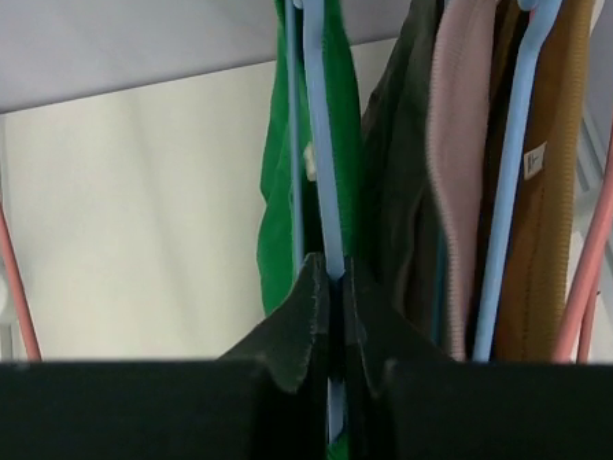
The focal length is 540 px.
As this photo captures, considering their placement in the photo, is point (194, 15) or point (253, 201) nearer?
point (194, 15)

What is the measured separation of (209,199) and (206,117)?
0.283 ft

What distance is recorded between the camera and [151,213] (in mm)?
528

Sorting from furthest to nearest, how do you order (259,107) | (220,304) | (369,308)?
(259,107) > (220,304) > (369,308)

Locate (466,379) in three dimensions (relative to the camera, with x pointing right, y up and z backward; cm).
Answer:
(1.0, -0.9, -3.3)

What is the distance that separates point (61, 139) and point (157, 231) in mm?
139

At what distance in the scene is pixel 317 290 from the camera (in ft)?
0.37

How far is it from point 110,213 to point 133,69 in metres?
0.14

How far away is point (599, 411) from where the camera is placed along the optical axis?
31 millimetres

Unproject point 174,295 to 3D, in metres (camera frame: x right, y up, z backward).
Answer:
(-0.121, -0.060, -0.512)

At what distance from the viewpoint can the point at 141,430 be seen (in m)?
0.03

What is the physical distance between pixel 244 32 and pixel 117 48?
116 millimetres

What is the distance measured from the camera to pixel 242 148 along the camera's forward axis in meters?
0.54

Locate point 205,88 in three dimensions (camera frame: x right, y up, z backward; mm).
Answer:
(-104, 146, -552)

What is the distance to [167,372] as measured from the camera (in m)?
0.04

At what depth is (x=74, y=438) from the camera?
0.03m

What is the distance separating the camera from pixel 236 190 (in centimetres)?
53.1

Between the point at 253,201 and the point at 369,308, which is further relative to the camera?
the point at 253,201

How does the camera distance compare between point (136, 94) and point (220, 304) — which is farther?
point (136, 94)

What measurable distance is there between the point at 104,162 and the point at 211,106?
11.9cm

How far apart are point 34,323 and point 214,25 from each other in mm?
317

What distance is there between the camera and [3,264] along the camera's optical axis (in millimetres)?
515

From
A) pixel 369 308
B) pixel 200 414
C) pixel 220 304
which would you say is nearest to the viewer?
pixel 200 414
